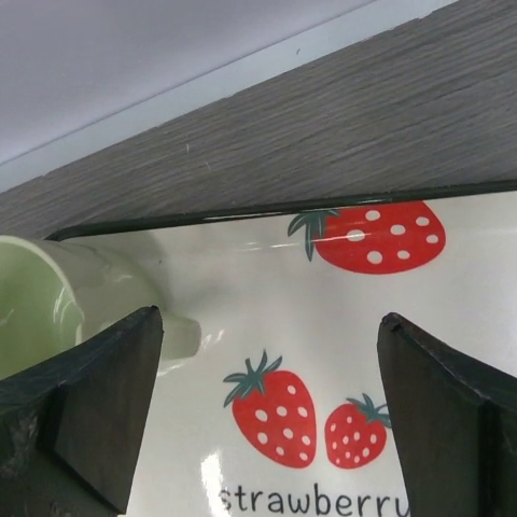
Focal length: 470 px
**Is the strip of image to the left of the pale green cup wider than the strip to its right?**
No

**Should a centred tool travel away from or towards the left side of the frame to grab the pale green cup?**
Towards

